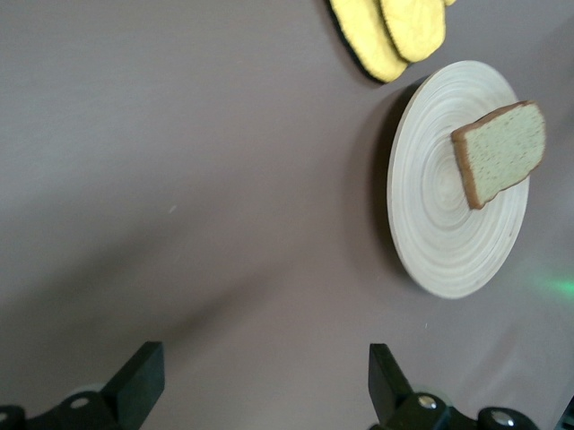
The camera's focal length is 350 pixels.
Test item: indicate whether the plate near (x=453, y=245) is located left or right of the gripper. right
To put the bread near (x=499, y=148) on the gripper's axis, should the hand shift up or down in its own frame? up
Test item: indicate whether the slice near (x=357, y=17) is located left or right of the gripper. right
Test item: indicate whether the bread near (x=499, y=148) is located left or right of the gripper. right
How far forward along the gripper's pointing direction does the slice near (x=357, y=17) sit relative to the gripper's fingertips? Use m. about 0.201 metres
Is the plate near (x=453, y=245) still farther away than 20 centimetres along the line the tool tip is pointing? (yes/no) yes
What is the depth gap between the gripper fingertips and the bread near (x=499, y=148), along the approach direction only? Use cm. about 30.0 centimetres
